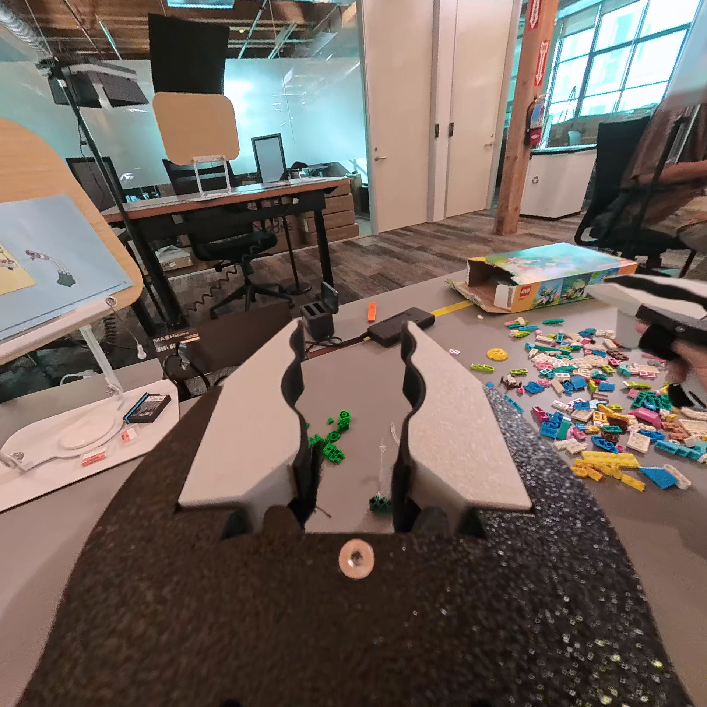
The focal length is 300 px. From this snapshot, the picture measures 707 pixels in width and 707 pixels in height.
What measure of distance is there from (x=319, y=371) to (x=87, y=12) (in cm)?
435.5

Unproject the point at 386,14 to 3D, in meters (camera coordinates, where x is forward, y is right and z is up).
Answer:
(3.158, 0.347, 3.608)

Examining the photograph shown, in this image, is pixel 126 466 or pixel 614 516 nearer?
pixel 614 516

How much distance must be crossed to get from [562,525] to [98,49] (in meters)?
4.835

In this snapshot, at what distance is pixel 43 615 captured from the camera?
251mm

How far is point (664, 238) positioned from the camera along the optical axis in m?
1.577

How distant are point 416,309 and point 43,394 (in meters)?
0.700

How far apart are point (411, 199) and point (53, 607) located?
15.898ft

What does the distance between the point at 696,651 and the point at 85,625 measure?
0.346 m

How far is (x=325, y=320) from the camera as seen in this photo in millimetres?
570

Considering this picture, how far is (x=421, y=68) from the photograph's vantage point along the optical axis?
3.550m

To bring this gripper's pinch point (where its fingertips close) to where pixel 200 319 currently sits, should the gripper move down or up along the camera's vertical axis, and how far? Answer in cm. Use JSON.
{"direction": "up", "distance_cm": 25.9}

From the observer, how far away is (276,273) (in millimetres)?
3230

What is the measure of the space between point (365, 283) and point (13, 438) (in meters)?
2.485

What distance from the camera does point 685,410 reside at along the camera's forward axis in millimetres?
354

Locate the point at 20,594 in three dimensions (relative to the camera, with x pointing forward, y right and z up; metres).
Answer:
(0.266, -0.299, -0.216)

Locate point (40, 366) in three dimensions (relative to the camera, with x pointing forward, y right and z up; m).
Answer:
(1.854, -1.957, -0.084)

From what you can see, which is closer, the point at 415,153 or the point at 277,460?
the point at 277,460

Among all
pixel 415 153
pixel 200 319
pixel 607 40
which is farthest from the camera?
pixel 607 40

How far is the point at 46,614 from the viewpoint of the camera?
251 mm

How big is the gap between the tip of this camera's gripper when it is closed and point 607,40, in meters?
7.229

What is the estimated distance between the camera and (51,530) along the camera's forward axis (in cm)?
31.2

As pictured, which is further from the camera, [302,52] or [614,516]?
[302,52]

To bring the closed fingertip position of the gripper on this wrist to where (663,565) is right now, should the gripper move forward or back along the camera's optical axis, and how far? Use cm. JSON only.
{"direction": "forward", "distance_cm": 8.5}

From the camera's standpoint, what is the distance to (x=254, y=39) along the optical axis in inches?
114.33

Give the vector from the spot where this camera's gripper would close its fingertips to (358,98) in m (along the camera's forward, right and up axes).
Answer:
(3.308, 0.062, 2.955)

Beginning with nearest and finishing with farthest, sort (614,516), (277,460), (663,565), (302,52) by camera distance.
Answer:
1. (277,460)
2. (663,565)
3. (614,516)
4. (302,52)
